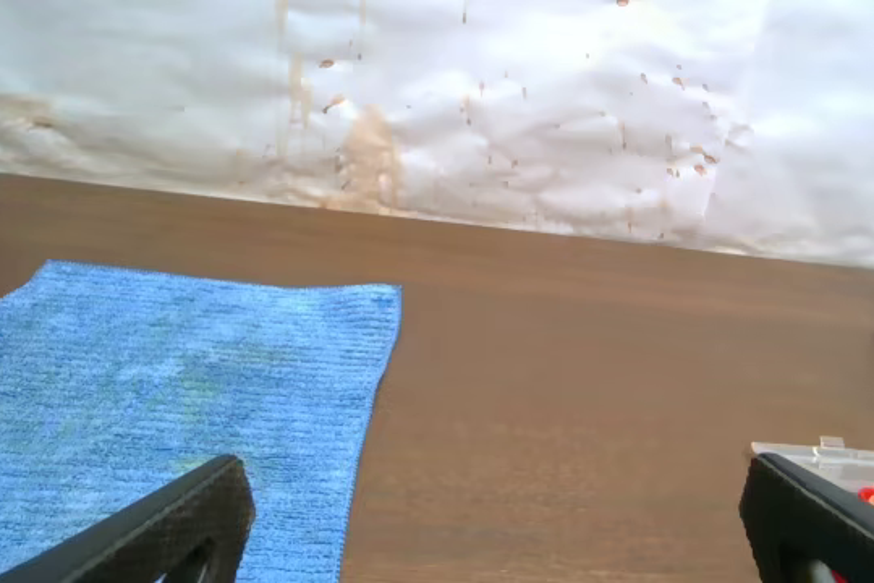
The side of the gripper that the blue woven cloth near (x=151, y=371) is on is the left.
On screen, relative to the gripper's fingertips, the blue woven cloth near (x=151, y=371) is higher.
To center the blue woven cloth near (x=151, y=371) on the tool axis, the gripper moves 23.6cm to the left and 12.8cm down.
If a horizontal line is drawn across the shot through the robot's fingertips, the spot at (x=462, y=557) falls below it.
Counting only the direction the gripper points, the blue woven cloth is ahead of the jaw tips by 20.2cm.
